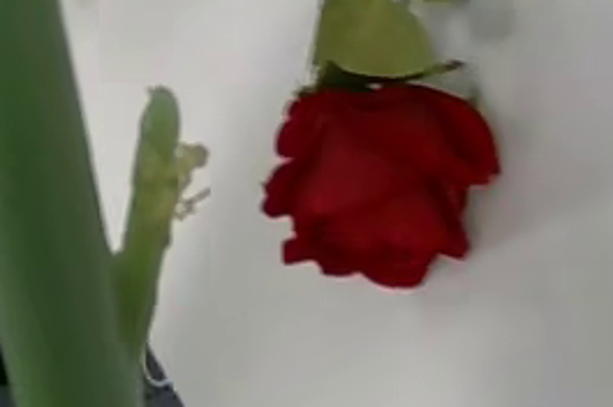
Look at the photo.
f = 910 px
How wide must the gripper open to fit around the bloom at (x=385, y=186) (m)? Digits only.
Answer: 0.065
